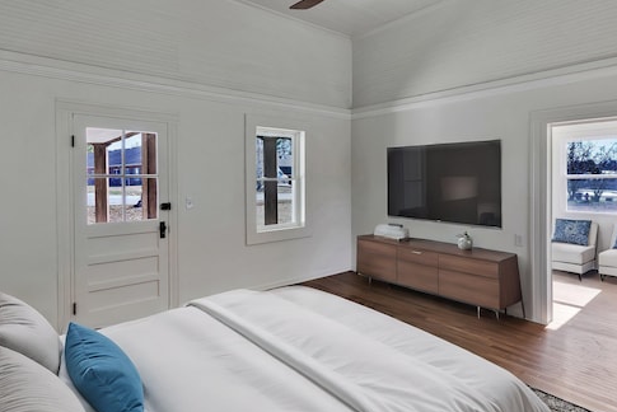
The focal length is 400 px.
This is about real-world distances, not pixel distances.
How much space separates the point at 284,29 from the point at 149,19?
1673 mm

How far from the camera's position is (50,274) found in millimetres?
3365

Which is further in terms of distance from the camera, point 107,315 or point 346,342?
point 107,315

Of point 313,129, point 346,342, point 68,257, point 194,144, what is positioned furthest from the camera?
point 313,129

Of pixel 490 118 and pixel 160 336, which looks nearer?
pixel 160 336

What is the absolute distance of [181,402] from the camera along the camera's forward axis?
1.43 m

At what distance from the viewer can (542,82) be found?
372 cm

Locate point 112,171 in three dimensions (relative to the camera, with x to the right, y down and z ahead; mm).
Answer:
(-1832, -333, 3653)

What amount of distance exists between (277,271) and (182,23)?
3.04 metres

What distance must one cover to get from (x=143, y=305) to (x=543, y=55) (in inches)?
180

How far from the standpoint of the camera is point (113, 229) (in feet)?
12.1

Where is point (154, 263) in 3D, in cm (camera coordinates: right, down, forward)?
(-154, 57, 397)

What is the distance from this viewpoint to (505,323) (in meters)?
3.86

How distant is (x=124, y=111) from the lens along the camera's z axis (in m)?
3.64

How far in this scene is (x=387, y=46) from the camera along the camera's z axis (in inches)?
198

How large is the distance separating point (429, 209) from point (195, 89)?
299cm

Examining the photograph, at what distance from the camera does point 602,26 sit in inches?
132

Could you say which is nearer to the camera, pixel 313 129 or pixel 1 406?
pixel 1 406

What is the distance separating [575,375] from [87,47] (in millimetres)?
4656

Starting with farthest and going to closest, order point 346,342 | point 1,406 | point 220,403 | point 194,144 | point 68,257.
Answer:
point 194,144 → point 68,257 → point 346,342 → point 220,403 → point 1,406

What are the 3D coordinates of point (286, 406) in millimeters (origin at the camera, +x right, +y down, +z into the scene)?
(-75, 678, 1397)

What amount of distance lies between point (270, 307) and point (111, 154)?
7.74 ft

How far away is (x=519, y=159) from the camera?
3.96 m
